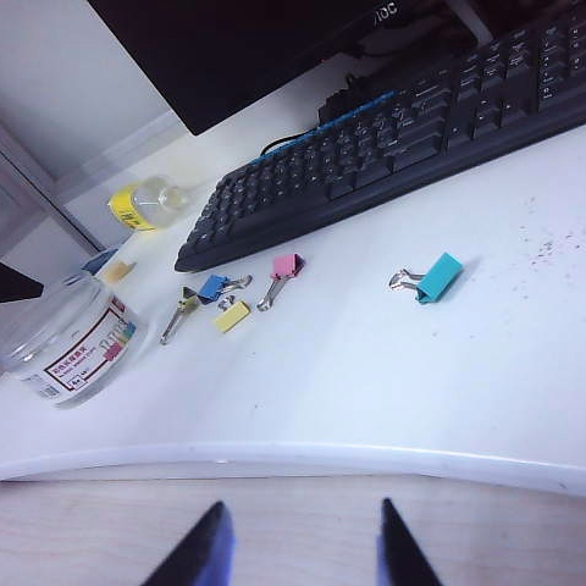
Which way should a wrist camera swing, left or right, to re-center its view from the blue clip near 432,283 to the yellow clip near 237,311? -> left
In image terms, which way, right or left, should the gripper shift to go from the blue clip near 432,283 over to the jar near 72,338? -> left
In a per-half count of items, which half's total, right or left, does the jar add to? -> left
